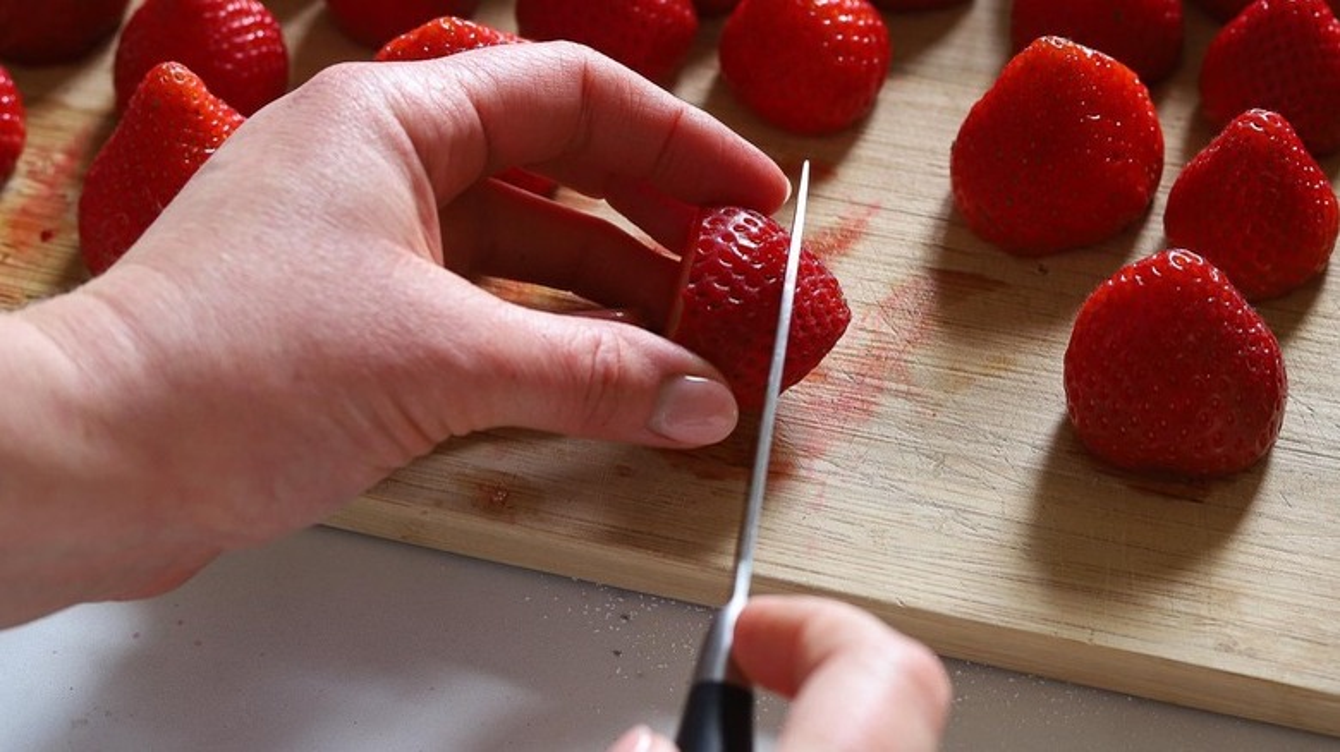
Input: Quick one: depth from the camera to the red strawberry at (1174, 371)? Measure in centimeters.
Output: 33.5
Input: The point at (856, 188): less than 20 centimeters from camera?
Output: No.
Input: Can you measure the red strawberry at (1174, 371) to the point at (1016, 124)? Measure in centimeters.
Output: 5.8
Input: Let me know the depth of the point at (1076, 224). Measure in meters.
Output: 0.374
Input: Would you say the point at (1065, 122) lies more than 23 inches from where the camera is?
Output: No.
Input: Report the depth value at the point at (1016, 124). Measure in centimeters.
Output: 37.3
